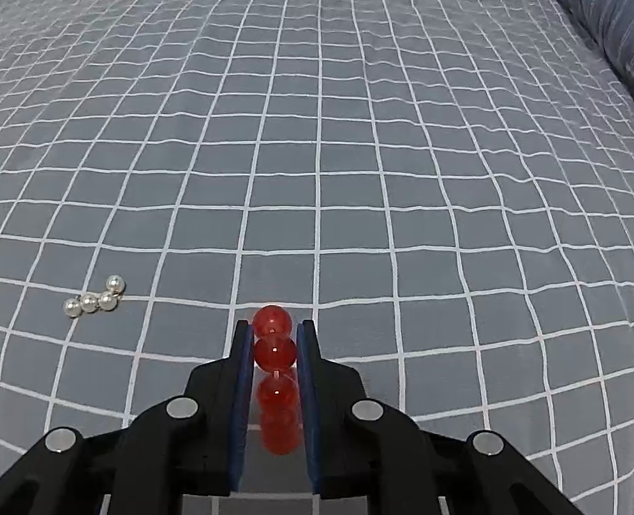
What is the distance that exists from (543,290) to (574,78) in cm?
42.0

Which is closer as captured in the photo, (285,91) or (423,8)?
(285,91)

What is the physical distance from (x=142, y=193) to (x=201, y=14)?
337 millimetres

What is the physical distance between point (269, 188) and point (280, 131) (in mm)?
69

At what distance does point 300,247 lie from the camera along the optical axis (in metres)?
0.26

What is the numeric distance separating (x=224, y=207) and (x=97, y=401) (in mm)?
156

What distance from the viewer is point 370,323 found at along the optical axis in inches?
8.99

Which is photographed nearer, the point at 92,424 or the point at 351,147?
the point at 92,424

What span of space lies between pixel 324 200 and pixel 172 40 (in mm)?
317

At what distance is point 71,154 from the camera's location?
291 millimetres

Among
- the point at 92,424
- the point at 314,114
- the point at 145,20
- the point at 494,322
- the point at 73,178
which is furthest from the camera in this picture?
the point at 145,20

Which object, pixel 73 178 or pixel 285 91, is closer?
pixel 73 178

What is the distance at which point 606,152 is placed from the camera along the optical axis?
361 mm

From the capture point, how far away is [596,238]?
11.05 inches

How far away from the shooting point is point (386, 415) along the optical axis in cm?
7.9

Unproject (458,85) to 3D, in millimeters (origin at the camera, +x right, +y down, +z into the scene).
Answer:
(164, -191, 396)

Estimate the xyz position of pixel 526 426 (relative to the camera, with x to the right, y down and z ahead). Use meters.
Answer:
(0.126, 0.101, 0.195)

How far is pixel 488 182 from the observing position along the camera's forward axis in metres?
0.31

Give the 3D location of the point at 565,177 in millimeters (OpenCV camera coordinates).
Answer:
(246, -74, 326)

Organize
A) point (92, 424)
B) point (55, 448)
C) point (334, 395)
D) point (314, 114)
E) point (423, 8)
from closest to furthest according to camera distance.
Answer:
point (55, 448)
point (334, 395)
point (92, 424)
point (314, 114)
point (423, 8)

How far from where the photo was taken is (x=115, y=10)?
1.536ft

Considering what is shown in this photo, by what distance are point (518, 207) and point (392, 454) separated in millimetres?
282

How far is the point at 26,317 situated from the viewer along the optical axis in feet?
0.67
